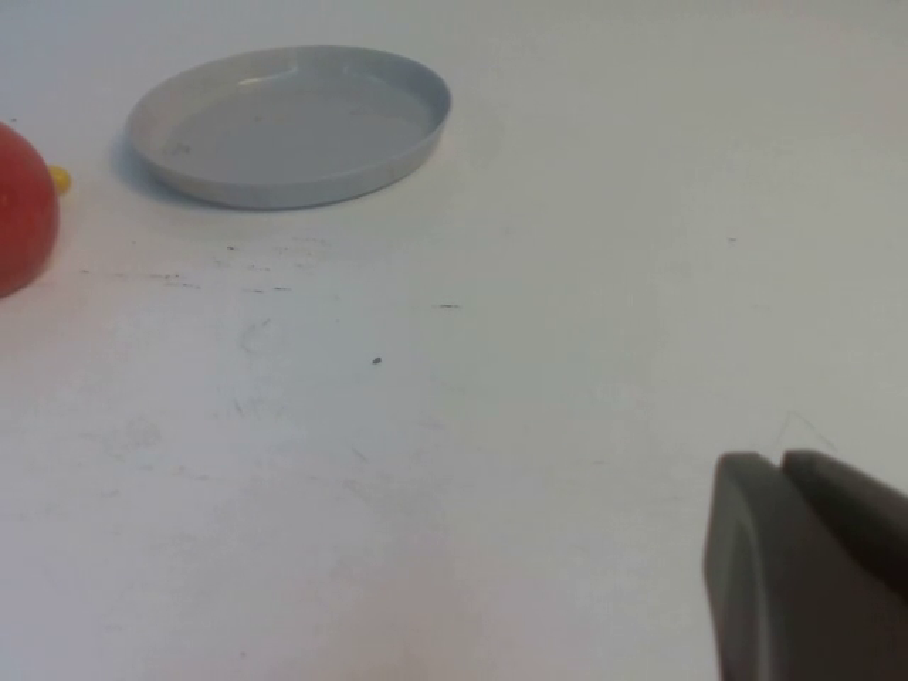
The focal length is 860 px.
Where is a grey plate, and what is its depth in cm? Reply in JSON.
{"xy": [291, 119], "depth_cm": 51.2}
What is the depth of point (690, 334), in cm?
35.3
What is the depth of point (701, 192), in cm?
43.9
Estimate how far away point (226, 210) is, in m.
0.444
